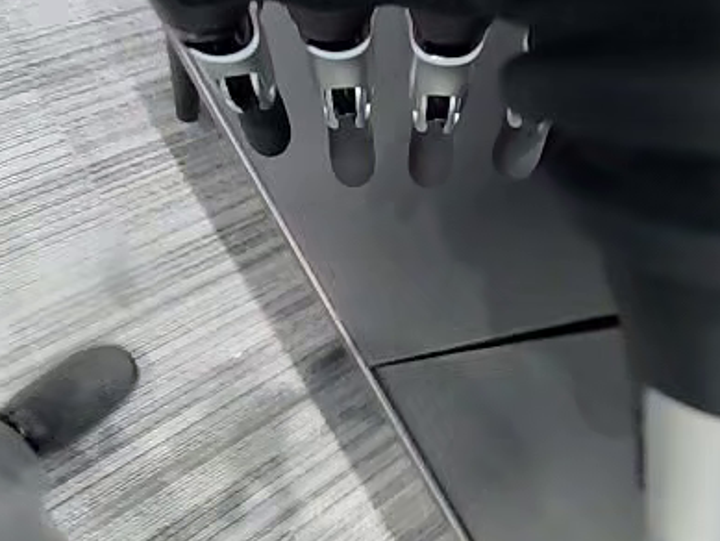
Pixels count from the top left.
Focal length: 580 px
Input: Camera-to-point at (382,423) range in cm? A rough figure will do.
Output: about 63 cm
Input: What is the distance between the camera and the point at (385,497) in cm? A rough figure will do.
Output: about 62 cm
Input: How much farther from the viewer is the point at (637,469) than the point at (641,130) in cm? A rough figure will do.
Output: about 18 cm
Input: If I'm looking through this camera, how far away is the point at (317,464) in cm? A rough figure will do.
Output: about 61 cm
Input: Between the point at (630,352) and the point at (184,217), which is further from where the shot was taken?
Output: the point at (184,217)
